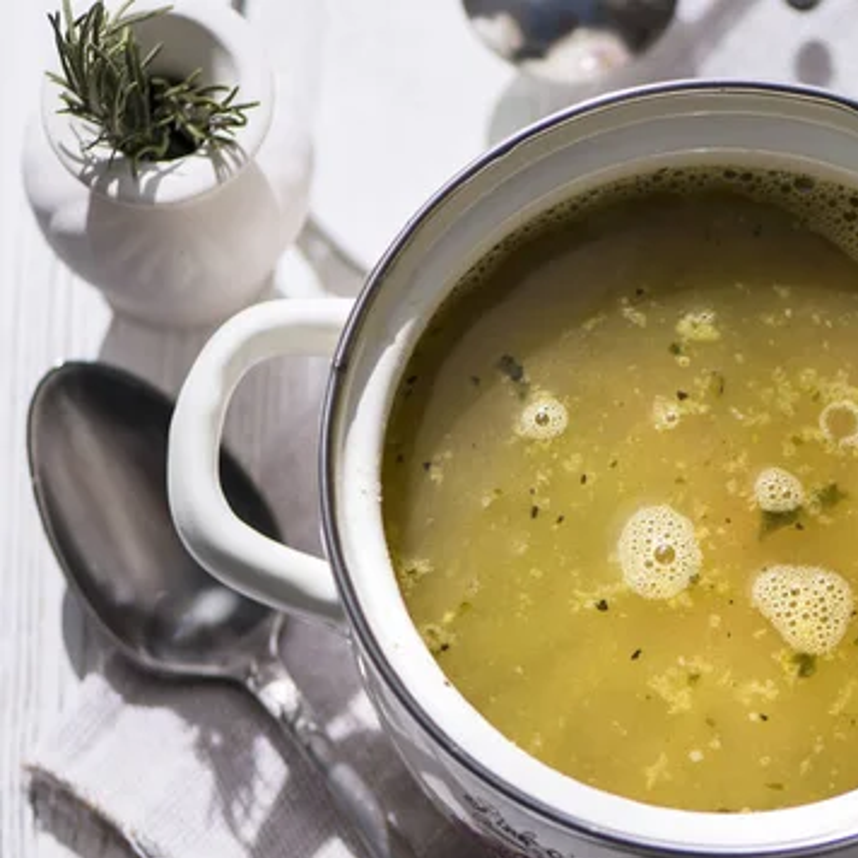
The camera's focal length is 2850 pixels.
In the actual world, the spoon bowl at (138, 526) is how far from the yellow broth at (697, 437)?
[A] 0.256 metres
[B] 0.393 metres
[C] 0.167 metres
C
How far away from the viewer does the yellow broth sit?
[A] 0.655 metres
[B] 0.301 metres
A
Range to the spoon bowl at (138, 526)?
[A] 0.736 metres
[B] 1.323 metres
A
